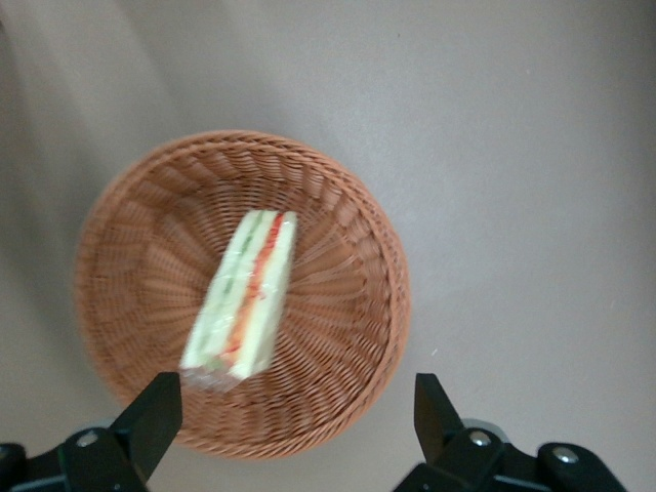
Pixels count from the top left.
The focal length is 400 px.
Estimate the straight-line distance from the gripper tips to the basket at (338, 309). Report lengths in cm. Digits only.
22

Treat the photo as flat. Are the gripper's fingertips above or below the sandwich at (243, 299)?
below

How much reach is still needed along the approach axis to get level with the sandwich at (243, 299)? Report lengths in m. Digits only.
0.14

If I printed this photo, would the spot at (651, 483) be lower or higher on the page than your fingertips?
lower

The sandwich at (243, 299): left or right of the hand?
left

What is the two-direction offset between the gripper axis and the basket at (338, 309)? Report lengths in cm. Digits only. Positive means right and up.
[2, -4]

